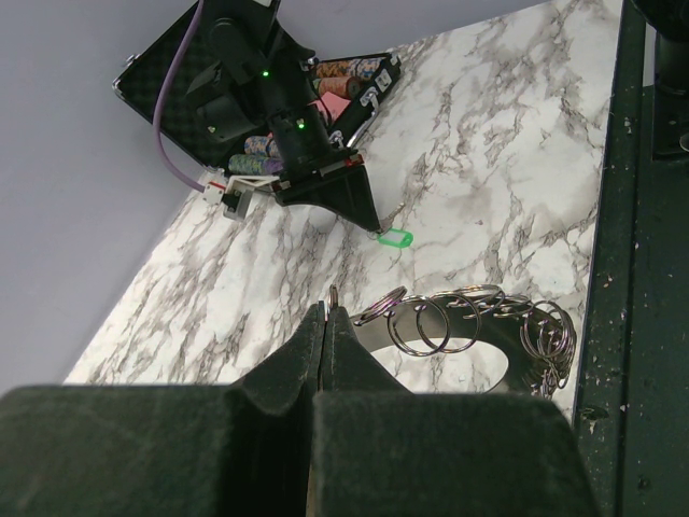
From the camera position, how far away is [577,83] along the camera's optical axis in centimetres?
49.2

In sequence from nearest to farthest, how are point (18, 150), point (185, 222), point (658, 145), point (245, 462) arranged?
point (245, 462) < point (658, 145) < point (18, 150) < point (185, 222)

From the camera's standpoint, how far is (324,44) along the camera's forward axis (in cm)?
87.5

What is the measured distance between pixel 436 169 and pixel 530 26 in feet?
0.931

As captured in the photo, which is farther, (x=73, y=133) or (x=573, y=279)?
(x=73, y=133)

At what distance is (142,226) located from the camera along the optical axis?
776mm

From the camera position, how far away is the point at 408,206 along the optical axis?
512mm

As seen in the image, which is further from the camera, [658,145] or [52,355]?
[52,355]

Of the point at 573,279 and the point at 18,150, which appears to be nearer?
the point at 573,279

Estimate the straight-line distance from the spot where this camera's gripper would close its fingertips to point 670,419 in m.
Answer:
0.269

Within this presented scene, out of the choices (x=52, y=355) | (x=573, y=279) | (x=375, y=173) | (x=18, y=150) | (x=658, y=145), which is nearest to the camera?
(x=573, y=279)

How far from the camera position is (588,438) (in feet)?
0.968

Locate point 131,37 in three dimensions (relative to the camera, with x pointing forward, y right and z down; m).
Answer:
(0.745, -0.385, -0.404)

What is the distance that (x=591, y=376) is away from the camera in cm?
31.6

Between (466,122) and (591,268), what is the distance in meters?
0.273

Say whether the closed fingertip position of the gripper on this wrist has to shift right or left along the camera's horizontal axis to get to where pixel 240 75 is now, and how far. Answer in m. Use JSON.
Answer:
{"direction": "left", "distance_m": 0.094}

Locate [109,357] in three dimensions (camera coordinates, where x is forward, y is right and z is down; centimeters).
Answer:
(64.2, -36.6, 14.4)

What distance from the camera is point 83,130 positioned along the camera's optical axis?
69.0 cm

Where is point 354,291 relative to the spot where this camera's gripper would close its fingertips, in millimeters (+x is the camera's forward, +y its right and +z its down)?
(326, 15, 12)

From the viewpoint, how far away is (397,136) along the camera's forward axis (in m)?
0.603

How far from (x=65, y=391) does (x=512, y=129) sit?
543 mm

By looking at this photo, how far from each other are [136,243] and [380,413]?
2.735 feet

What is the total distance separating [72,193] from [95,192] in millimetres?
35

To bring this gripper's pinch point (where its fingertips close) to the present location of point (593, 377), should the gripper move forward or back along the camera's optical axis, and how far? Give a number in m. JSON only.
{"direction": "forward", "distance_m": 0.166}

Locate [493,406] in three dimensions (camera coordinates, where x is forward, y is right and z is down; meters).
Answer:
(0.033, 0.012, 0.011)

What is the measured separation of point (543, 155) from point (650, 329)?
219mm

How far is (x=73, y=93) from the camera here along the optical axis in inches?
26.60
